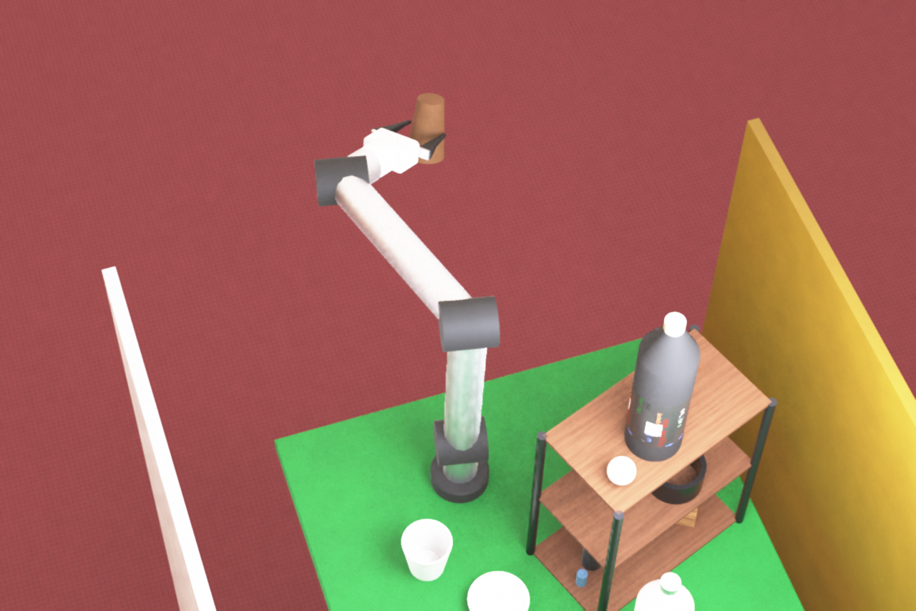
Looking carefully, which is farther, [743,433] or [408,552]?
[743,433]

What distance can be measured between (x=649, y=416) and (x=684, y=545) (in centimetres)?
51.0

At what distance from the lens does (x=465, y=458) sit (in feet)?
10.47

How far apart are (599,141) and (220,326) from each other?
109.9 cm

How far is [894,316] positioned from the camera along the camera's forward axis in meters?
4.66

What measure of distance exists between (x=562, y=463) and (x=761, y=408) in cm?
48.4

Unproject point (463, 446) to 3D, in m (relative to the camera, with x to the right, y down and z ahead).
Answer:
(0.009, 0.232, 3.169)

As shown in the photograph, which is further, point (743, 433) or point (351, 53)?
point (351, 53)

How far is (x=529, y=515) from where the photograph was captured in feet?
10.28

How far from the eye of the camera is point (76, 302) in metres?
4.64

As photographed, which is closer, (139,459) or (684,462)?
(684,462)

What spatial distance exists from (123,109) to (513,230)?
3.509 feet

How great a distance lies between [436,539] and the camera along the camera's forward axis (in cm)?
320.9

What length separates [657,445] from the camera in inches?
113.02

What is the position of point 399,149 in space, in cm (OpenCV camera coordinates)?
(-9.6, -25.6, 317.0)

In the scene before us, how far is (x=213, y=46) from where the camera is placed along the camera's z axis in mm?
5121

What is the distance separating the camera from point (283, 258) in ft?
15.51

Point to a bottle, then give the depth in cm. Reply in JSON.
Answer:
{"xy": [662, 390], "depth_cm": 274.9}
